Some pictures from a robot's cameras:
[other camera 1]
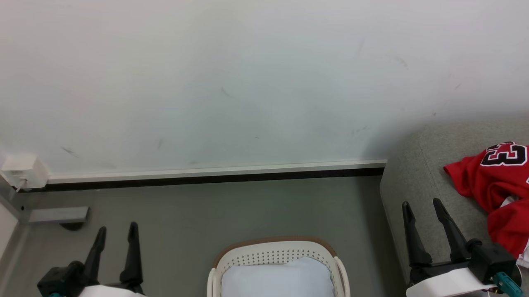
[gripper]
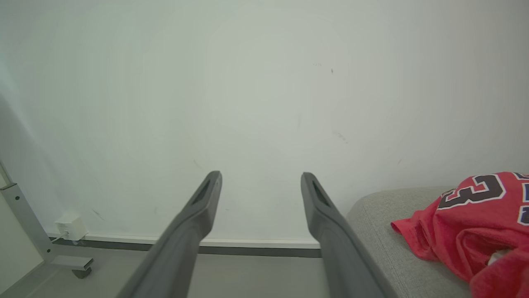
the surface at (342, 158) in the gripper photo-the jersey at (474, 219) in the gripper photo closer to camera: The jersey at (474, 219) in the gripper photo.
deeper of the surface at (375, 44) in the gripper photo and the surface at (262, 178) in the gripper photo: The surface at (262, 178) in the gripper photo.
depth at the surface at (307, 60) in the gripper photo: 18.7 inches.
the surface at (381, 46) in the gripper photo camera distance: 17.3 inches.
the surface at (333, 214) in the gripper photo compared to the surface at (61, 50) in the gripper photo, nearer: The surface at (333, 214) in the gripper photo.
